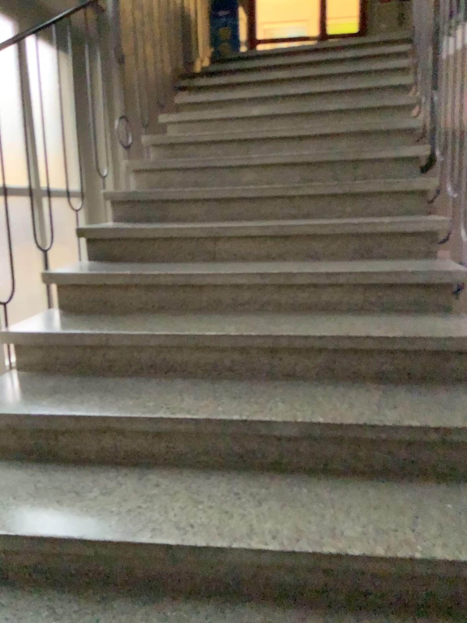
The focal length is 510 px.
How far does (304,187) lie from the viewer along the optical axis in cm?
255

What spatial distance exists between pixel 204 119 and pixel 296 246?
63.6 inches

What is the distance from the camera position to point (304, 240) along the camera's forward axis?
2230mm

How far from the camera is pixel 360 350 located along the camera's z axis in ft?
5.31

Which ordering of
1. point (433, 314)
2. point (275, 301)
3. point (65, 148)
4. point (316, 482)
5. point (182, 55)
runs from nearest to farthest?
1. point (316, 482)
2. point (433, 314)
3. point (275, 301)
4. point (65, 148)
5. point (182, 55)

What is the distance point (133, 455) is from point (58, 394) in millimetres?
321

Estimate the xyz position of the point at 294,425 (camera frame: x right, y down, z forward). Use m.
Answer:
(0.17, 0.33, 1.39)

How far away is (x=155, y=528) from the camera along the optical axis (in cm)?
117

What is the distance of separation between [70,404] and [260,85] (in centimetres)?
309

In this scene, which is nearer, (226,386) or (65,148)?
(226,386)

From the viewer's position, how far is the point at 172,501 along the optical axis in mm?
1273

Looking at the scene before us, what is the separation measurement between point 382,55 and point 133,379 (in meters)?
3.22

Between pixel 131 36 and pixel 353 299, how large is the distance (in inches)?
103

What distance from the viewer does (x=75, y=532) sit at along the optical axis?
3.86ft

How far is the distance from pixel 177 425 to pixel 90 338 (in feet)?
1.72

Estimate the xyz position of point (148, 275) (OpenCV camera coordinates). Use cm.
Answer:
(-34, -12, 202)

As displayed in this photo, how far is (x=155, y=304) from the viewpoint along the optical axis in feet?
6.48

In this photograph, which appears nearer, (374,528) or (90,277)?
(374,528)

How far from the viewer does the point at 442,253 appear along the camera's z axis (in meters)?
2.09

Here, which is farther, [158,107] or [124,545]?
[158,107]

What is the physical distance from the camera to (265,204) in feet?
8.08

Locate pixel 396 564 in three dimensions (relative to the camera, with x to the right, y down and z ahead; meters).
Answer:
(0.35, 0.56, 1.09)

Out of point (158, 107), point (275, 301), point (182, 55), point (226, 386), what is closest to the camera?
point (226, 386)
